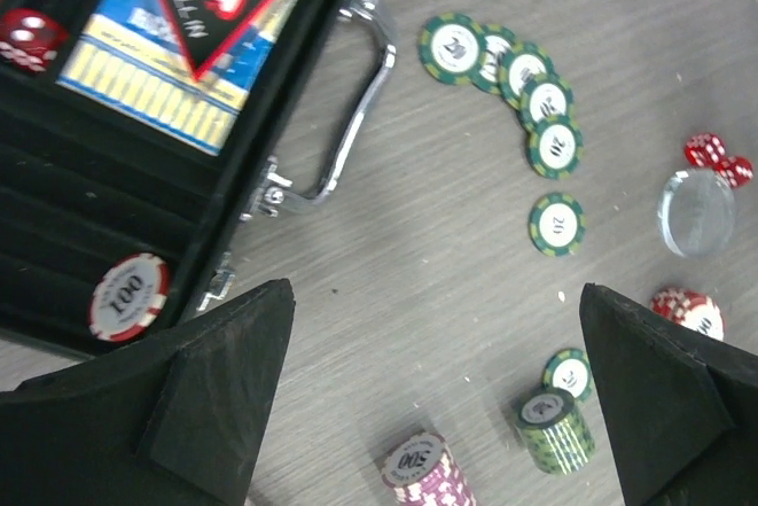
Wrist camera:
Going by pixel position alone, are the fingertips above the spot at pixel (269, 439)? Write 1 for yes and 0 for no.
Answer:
1
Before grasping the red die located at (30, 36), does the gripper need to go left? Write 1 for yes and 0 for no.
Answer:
1
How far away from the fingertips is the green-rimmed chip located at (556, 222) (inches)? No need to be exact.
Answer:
7 inches
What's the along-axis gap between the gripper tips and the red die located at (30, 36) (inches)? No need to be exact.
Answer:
4 inches
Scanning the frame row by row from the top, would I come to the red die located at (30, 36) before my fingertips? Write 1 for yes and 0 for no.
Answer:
1
